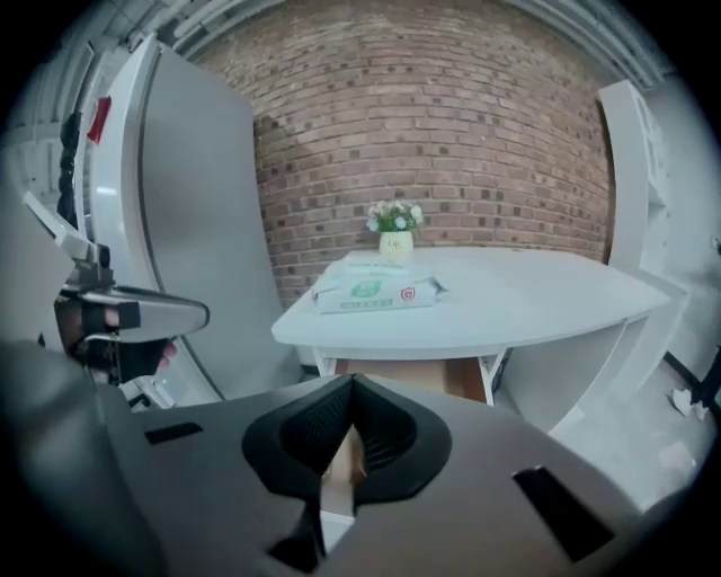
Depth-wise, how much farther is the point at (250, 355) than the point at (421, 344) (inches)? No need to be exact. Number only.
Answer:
16
